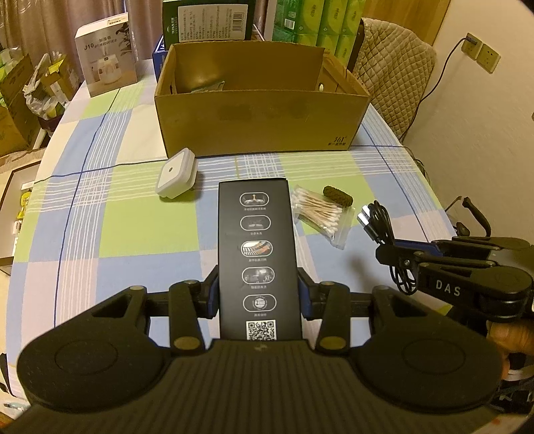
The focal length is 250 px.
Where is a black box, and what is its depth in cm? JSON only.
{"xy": [257, 253], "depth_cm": 12.6}
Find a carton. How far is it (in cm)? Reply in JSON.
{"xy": [260, 123], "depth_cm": 36.1}
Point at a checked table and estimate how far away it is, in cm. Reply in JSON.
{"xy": [116, 227], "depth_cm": 31.5}
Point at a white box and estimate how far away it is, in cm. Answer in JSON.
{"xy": [106, 50], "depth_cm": 40.0}
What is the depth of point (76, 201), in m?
0.328
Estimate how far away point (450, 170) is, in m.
0.773
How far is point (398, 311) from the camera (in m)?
0.079
